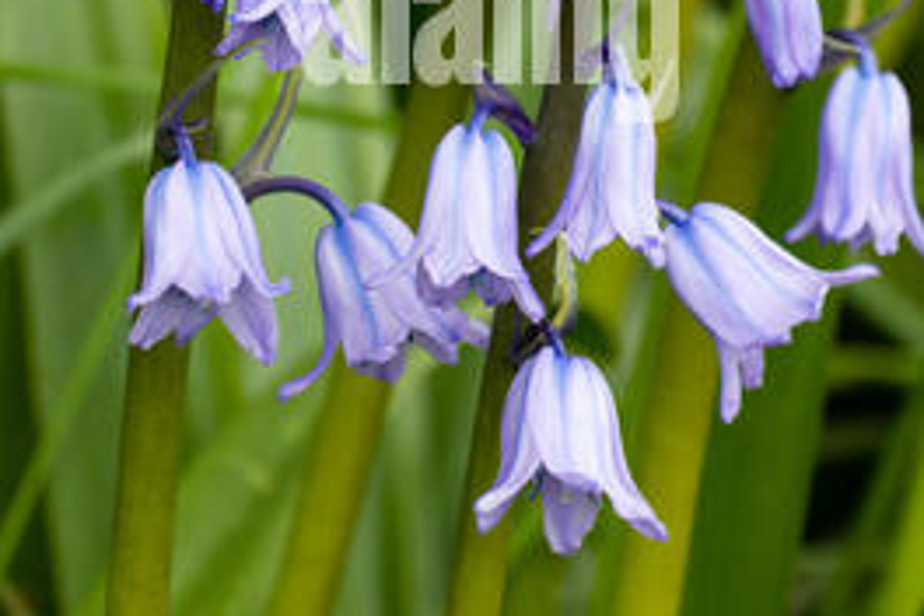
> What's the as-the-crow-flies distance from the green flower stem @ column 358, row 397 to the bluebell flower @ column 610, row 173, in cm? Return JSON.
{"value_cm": 8.4}
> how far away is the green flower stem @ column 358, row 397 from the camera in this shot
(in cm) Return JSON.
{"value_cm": 35.3}
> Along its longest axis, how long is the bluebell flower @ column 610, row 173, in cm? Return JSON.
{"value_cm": 1.8}
